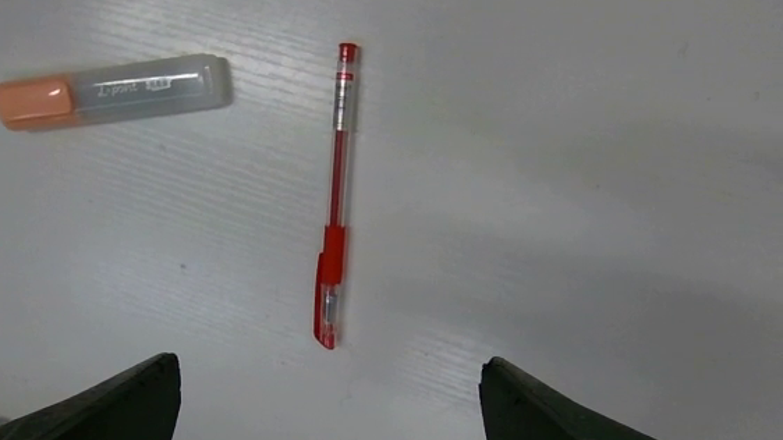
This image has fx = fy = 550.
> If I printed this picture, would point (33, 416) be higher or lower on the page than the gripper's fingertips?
lower
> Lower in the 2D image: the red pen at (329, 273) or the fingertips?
the fingertips
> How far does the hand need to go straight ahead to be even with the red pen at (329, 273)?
107 millimetres
